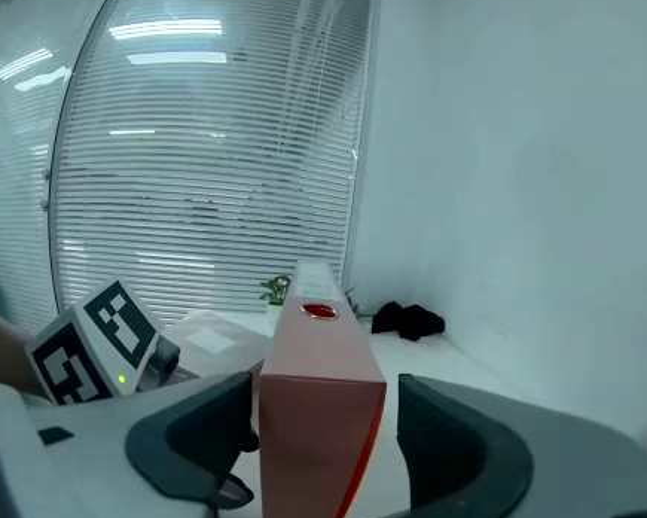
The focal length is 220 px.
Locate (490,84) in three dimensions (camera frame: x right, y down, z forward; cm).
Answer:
(49.5, -52.2, 48.3)

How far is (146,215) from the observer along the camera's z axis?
59.6cm

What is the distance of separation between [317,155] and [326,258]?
34.6 centimetres

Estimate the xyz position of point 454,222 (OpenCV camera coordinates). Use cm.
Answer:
(41.7, -11.7, 65.9)

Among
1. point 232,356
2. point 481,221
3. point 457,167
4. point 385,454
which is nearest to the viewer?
point 385,454

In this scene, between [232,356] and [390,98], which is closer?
[232,356]

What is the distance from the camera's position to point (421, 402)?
2.57 inches

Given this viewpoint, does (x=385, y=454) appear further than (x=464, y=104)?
No

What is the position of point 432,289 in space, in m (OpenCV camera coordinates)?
(0.379, 0.105, 0.740)

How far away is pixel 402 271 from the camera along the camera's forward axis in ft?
2.600

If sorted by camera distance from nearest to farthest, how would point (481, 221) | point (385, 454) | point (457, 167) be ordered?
1. point (385, 454)
2. point (481, 221)
3. point (457, 167)

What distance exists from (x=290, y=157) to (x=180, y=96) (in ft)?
1.354

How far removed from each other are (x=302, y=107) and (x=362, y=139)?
22.2cm

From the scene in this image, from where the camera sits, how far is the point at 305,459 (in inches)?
2.92

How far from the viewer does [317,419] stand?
72mm

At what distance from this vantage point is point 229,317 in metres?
0.649

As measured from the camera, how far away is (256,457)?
23.5 cm

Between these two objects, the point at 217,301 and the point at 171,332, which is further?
the point at 217,301

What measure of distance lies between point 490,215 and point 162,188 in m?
0.956

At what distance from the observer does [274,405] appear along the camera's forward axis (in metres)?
0.071

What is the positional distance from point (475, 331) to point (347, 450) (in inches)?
25.12

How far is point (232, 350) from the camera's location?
386mm

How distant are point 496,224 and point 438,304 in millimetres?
320
